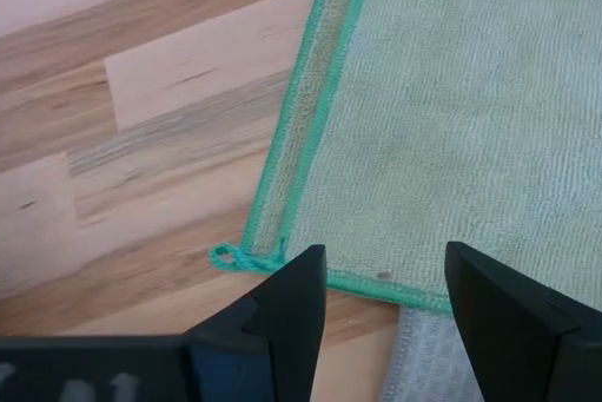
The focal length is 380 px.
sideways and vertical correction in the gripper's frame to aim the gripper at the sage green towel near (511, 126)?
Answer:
right by 64 millimeters and up by 25 millimeters
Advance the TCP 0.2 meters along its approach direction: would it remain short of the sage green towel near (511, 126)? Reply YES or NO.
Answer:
NO
